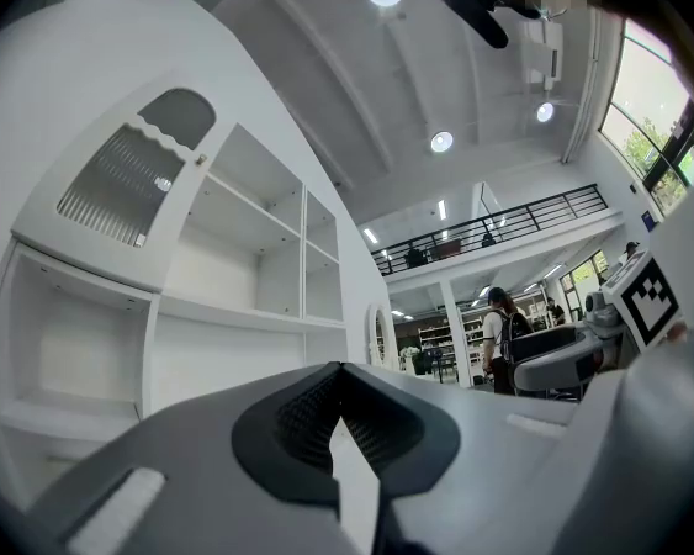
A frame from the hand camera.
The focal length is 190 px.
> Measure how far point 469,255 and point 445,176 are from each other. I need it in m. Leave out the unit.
2.55
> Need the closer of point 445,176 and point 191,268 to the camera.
point 191,268
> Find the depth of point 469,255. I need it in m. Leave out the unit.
3.60
